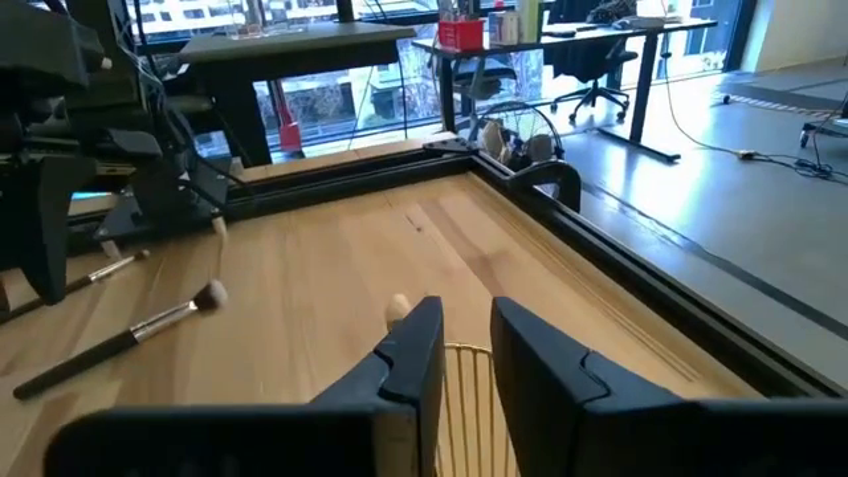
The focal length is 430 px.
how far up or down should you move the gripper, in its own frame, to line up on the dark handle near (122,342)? 12.6 cm down
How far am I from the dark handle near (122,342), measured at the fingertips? 32.0 cm
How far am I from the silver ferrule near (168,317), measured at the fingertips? 32.0 cm
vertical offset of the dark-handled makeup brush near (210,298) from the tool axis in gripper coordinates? 11.3 cm down
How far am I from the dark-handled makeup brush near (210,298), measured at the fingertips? 31.0 cm
